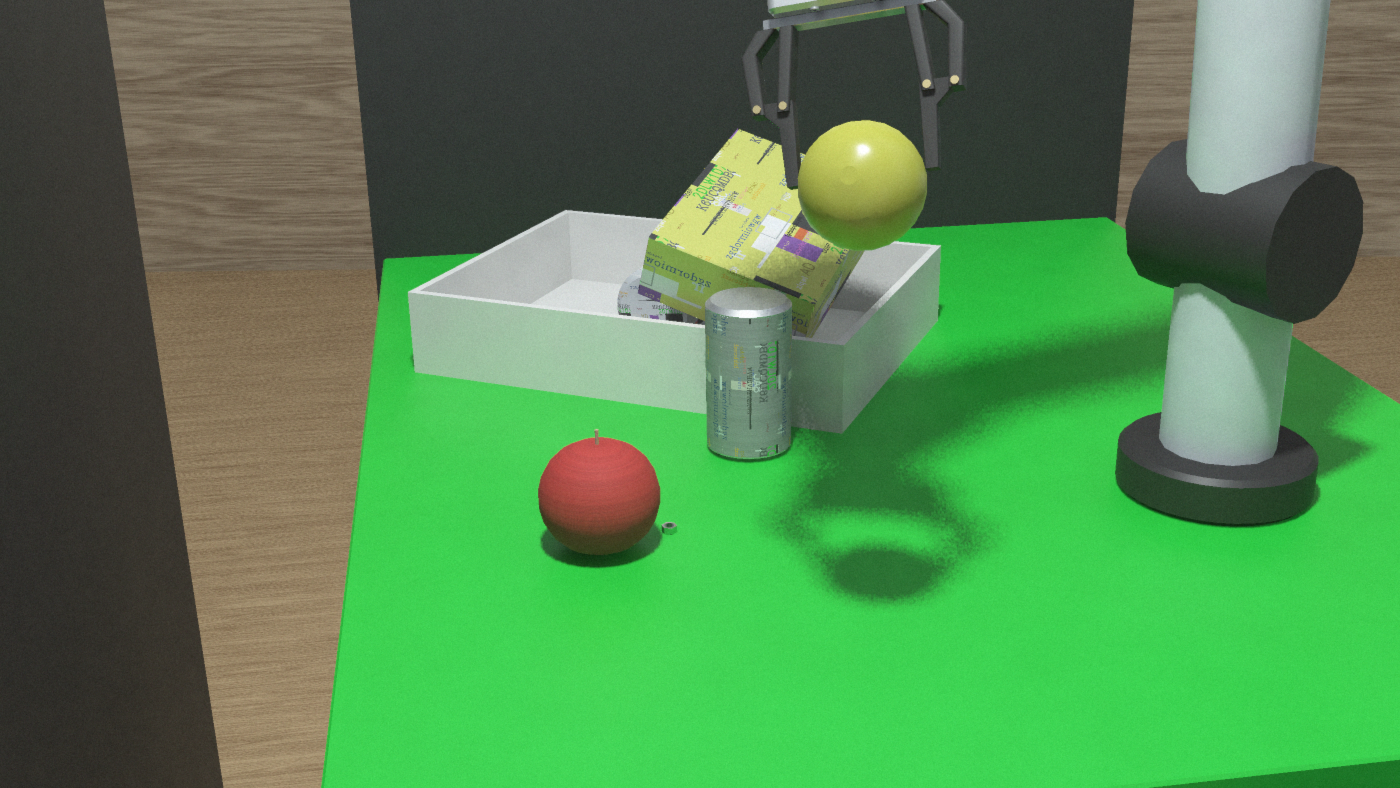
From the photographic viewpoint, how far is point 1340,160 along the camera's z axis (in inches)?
183.35

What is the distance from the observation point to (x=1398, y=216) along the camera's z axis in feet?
15.482

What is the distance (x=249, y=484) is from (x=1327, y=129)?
3.281 m

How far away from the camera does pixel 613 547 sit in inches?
40.26

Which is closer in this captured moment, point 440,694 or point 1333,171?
point 440,694

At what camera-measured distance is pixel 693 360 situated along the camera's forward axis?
1267 mm

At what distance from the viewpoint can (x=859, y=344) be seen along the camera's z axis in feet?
4.102

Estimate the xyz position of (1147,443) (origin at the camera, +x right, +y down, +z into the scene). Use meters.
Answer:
(0.325, 0.036, 1.121)

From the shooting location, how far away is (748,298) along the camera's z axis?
1171mm

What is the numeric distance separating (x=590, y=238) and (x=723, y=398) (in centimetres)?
48.1

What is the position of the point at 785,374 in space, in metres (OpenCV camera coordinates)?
(0.065, -0.015, 1.174)

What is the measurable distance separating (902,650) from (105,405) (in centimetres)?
90.0

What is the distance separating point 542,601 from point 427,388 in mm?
406

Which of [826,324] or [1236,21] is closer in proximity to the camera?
[1236,21]

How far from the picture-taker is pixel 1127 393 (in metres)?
1.309

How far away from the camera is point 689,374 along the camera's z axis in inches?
50.12

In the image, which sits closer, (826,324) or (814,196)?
(814,196)

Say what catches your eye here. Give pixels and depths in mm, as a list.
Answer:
- can (748, 373): 1158 mm
